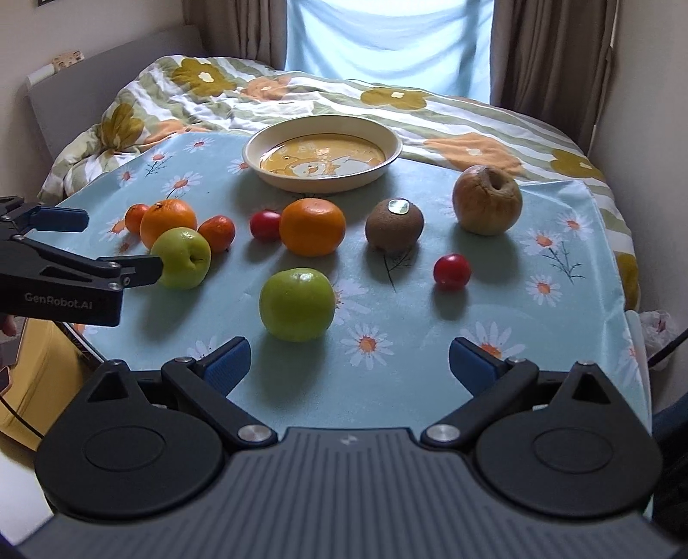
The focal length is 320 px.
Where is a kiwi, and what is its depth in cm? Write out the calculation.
Pixel: (394, 226)
Edge pixels: (372, 211), (416, 241)
Apparent size = sqrt((416 - 372)**2 + (241 - 211)**2) = 53 px
Real size ~ 4.7 cm
Distance from the camera = focal length * real size / apparent size = 320 * 4.7 / 53 = 28.4 cm
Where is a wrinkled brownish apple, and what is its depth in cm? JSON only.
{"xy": [487, 200], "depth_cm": 26.8}
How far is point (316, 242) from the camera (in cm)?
26.5
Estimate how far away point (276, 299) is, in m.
0.20
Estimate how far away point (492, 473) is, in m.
0.04
